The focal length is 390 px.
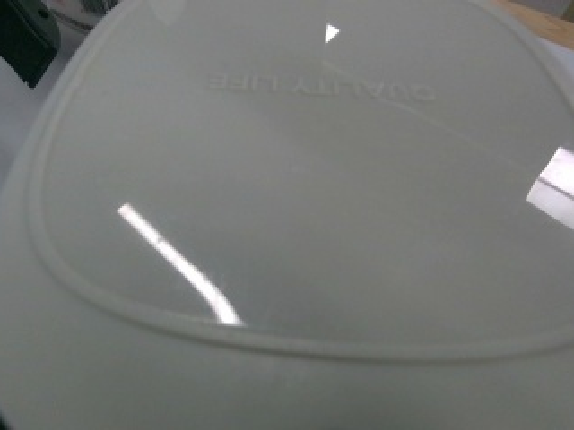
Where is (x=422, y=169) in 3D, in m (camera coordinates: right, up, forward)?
(0.069, 0.024, 0.207)

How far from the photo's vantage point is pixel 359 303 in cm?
15.4

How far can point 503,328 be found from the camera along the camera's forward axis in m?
0.15

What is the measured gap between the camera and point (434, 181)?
0.662 feet

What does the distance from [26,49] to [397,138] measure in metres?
0.17

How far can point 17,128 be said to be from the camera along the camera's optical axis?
0.666 ft

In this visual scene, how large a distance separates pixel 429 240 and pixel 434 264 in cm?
1.2

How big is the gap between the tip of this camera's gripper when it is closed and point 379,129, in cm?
13.2

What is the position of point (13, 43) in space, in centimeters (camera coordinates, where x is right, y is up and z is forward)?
(-9.0, 5.7, 12.1)

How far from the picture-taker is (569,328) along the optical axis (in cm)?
15.4

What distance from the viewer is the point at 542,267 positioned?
17.8cm

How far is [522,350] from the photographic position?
14.3cm

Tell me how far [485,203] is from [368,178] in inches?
2.24

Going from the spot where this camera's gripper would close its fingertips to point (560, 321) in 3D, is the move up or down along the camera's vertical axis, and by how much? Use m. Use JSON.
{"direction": "down", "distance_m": 0.033}

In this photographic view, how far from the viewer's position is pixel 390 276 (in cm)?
16.7

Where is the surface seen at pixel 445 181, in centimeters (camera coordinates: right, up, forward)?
(8.0, 1.7, 20.3)

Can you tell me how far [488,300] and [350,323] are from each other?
0.207ft

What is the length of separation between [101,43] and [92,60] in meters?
0.01

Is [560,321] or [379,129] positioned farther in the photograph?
[379,129]

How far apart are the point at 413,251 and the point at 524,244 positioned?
2.08 inches

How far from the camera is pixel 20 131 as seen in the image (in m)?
0.20
